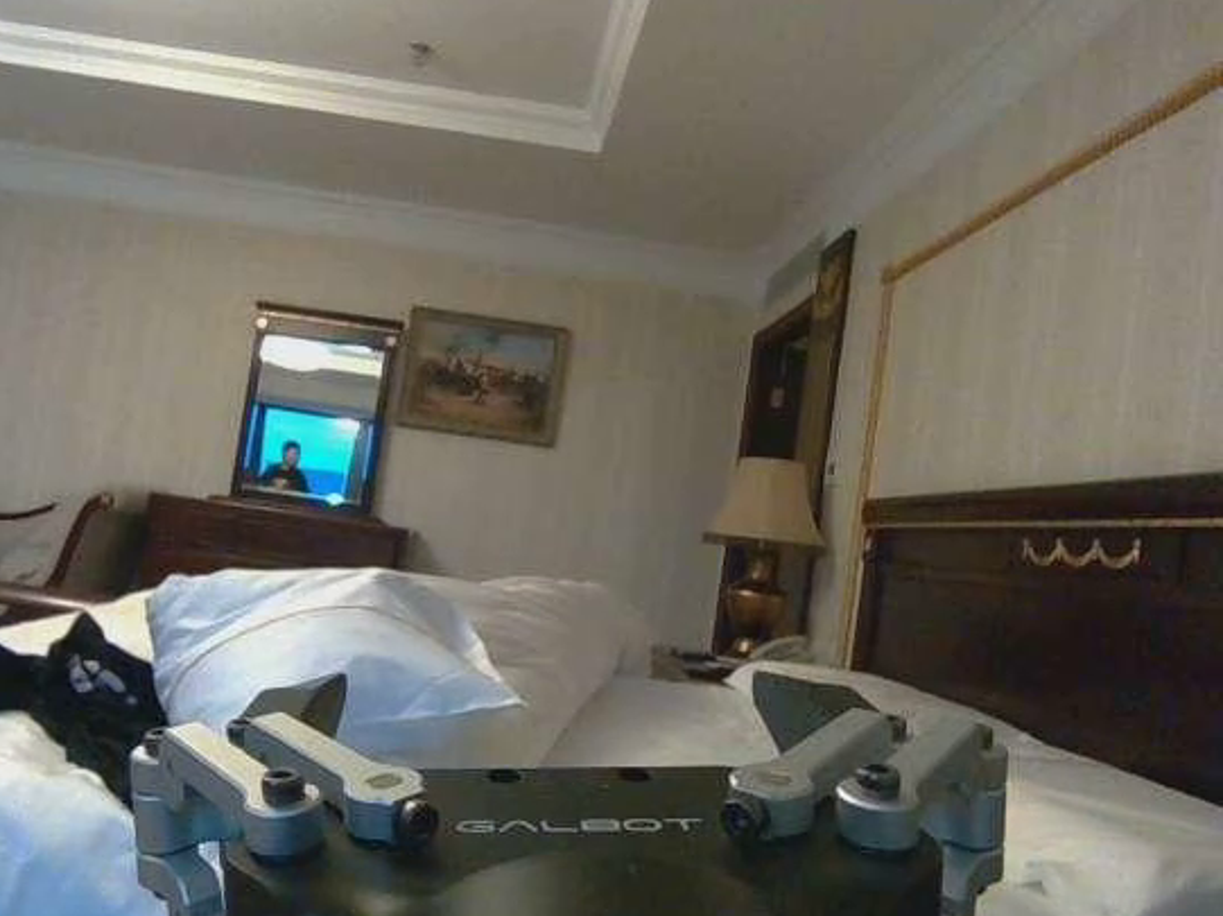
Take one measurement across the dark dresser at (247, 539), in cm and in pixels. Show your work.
Real size: about 113.1 cm
Endpoints: (145, 539), (405, 539)
Size in the image = 405 - 145 = 260 px
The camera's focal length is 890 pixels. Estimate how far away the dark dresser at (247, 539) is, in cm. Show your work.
Distance from the camera = focal length * real size / size in the image = 890 * 113.1 / 260 = 387.1 cm
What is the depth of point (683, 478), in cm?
441.8
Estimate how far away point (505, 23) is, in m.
2.94
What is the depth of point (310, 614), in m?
0.97
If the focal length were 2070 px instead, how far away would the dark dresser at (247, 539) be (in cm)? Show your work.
Distance from the camera = focal length * real size / size in the image = 2070 * 113.1 / 260 = 900.5 cm
